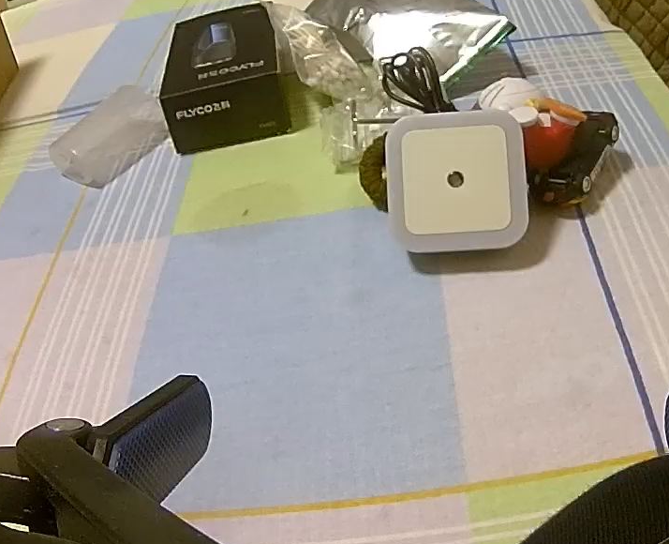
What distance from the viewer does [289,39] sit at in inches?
18.12

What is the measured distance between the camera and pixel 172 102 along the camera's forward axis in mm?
426

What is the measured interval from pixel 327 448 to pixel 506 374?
0.079 meters

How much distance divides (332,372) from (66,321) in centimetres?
15.3

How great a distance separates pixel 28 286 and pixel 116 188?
9.2cm

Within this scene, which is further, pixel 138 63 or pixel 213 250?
pixel 138 63

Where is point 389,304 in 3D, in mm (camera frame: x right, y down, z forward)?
(25, 15, 322)

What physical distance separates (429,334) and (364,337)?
0.095ft

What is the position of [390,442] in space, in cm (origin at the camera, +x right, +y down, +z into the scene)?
(2.1, 6.7, 26.9)

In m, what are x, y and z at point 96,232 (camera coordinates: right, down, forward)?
(-0.145, -0.022, 0.409)

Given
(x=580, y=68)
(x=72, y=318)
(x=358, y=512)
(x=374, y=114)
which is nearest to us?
(x=358, y=512)

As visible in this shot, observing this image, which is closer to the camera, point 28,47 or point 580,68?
point 580,68

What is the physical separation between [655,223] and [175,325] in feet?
0.798

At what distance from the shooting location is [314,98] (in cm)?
47.4

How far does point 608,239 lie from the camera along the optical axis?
32.2 cm

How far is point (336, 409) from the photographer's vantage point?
28.6 centimetres

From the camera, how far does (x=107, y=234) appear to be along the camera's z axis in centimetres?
40.5

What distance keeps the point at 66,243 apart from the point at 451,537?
0.287m

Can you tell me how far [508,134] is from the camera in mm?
312

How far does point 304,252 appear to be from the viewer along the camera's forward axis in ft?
1.180

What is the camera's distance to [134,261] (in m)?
0.381

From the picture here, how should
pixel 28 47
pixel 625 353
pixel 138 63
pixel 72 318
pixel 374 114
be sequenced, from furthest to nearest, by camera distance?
pixel 28 47 → pixel 138 63 → pixel 374 114 → pixel 72 318 → pixel 625 353
